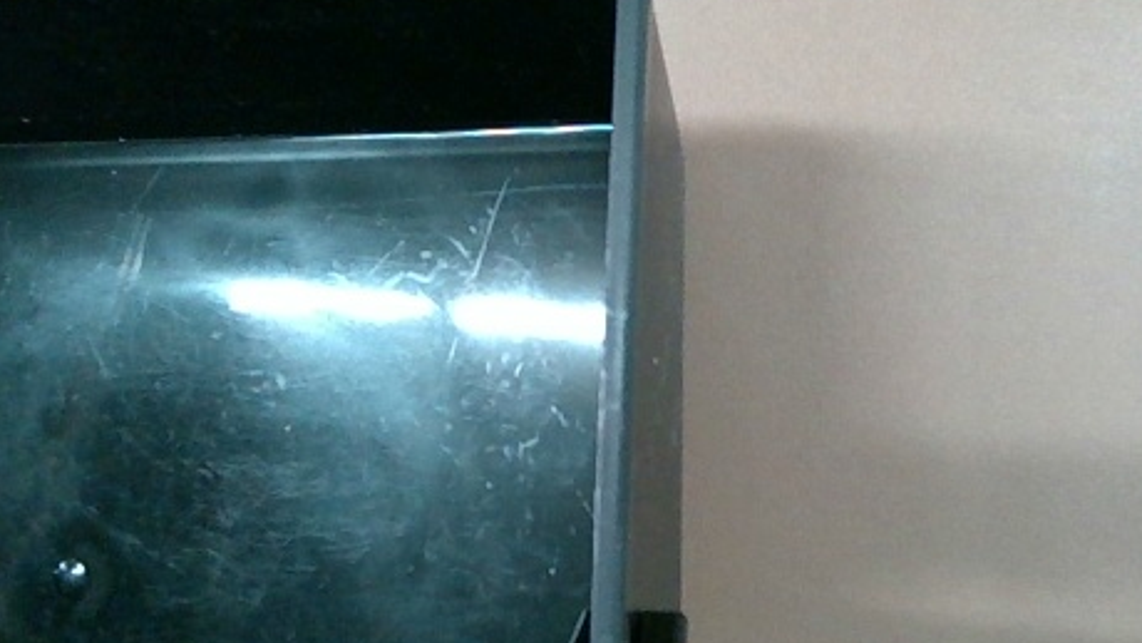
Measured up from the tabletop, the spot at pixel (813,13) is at 0.0 cm.
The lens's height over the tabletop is 24.0 cm.
